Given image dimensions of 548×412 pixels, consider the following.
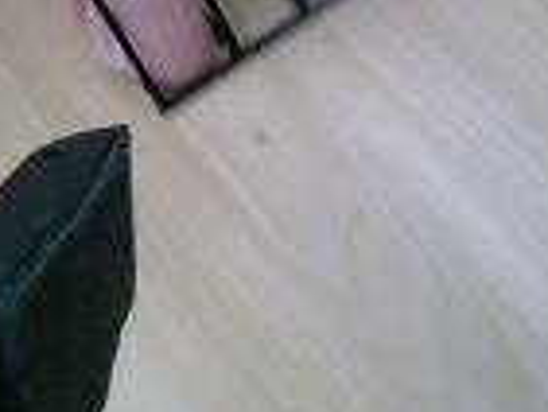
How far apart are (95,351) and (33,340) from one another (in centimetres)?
1.7

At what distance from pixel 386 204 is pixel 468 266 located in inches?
1.27

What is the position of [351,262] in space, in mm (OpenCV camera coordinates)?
(24, 16, 257)

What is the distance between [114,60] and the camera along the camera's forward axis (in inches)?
11.80

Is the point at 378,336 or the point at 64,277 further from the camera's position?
the point at 378,336

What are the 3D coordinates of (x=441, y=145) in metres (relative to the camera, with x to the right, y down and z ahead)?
(0.054, -0.020, 0.270)

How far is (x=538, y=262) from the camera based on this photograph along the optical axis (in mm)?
245

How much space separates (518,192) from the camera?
25.7cm

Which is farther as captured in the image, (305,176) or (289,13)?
(289,13)

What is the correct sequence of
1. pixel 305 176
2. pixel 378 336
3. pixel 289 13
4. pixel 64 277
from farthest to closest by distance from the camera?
1. pixel 289 13
2. pixel 305 176
3. pixel 378 336
4. pixel 64 277

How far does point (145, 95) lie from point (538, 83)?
0.138 metres

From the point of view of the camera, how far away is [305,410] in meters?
0.239

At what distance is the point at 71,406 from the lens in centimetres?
8.3

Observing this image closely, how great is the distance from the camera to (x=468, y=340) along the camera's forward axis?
0.238 metres

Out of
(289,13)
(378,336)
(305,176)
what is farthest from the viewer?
(289,13)

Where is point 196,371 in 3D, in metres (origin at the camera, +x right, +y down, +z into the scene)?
(-0.022, 0.047, 0.251)

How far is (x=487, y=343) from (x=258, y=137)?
10.2cm

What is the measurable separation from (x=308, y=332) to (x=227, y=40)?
4.51 inches

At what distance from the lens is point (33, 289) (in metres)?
0.072

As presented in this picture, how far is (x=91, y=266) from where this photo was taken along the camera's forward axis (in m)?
0.087

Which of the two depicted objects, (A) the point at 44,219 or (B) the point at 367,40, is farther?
(B) the point at 367,40

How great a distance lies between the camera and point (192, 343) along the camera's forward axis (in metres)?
0.256

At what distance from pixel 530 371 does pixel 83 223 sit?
176 millimetres
